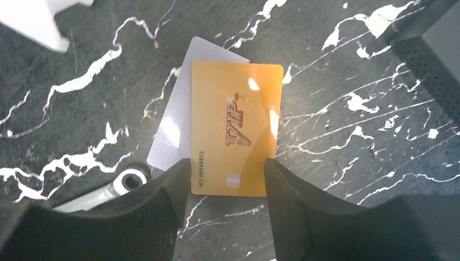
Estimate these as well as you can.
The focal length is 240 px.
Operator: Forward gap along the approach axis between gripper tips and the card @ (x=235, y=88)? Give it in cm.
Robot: 2.1 cm
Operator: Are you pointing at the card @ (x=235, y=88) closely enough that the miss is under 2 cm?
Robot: nope
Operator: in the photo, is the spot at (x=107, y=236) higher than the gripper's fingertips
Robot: nope
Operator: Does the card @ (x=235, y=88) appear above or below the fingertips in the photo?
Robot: above
